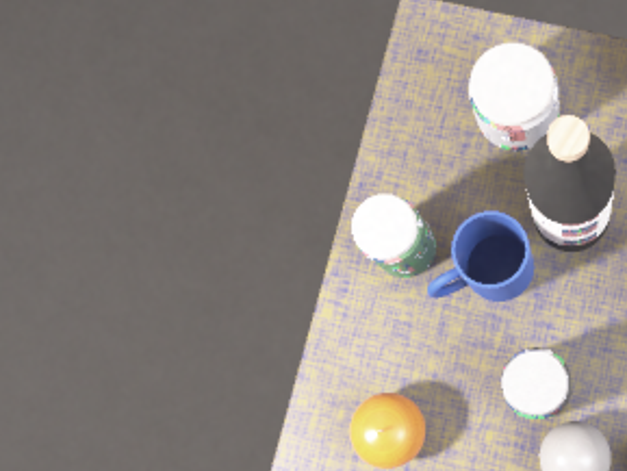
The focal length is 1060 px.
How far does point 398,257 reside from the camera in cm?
96.0

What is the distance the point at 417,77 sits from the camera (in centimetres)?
110.0

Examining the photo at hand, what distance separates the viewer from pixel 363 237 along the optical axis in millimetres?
954

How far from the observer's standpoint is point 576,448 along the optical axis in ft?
3.067

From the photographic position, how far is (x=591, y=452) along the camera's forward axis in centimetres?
93.3

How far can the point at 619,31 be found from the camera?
185.1 centimetres

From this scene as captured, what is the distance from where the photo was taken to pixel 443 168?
3.533 feet

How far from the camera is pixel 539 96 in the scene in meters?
0.966

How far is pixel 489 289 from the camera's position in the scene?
0.945m
